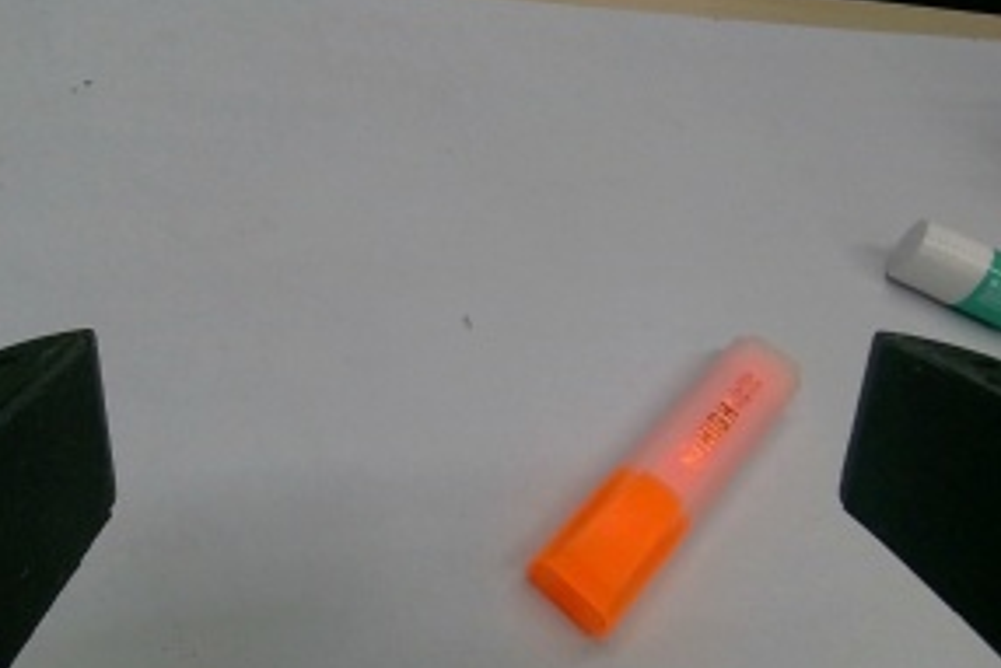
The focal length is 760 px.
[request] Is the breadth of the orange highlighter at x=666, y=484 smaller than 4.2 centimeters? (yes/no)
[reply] Yes
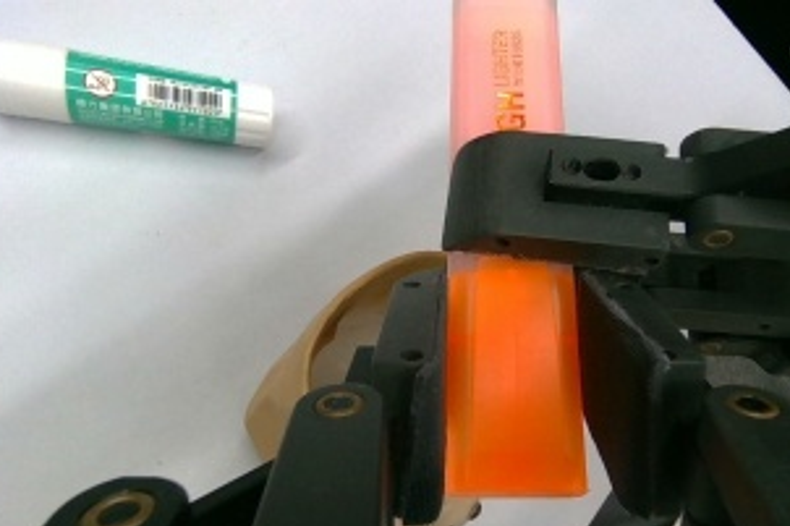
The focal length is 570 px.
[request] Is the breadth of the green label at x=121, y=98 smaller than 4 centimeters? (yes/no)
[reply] Yes
